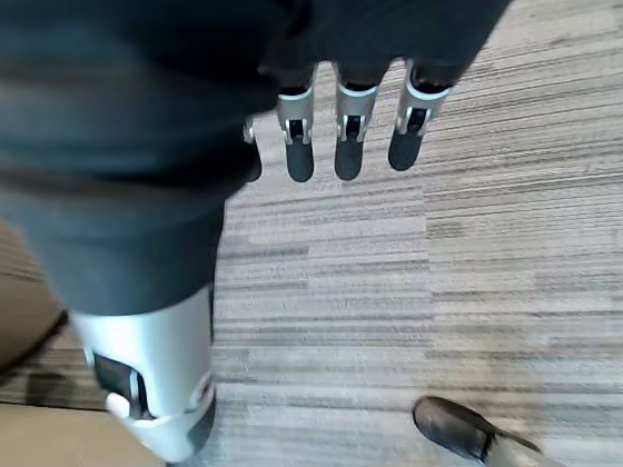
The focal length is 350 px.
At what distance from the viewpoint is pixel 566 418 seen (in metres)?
0.540

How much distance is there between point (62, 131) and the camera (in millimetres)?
41

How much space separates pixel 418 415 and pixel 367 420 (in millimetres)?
82

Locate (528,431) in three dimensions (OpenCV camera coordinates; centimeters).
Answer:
(32.2, 29.6, 54.2)

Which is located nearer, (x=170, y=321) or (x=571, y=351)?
(x=170, y=321)

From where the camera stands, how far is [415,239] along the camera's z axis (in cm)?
65.2

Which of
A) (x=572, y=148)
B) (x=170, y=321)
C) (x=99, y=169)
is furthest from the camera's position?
(x=572, y=148)

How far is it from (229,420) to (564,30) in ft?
3.146

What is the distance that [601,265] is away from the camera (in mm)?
592

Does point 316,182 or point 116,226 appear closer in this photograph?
point 116,226

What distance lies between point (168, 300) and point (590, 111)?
32.20 inches

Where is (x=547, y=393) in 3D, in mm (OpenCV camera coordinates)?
(353, 241, 553)

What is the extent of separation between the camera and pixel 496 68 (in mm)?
723

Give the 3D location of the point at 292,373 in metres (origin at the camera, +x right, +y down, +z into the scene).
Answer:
(-0.035, 0.251, 0.622)

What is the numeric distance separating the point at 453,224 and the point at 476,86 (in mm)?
283

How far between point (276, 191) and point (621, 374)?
631 millimetres

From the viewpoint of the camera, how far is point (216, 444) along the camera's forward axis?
0.608 m

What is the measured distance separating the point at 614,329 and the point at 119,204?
722 millimetres

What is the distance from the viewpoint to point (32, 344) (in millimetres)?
701

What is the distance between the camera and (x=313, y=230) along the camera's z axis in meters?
0.693

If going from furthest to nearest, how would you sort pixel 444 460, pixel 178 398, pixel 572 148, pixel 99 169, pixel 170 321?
pixel 572 148 → pixel 444 460 → pixel 178 398 → pixel 170 321 → pixel 99 169

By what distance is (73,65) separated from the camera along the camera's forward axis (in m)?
0.039

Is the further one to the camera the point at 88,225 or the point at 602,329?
the point at 602,329
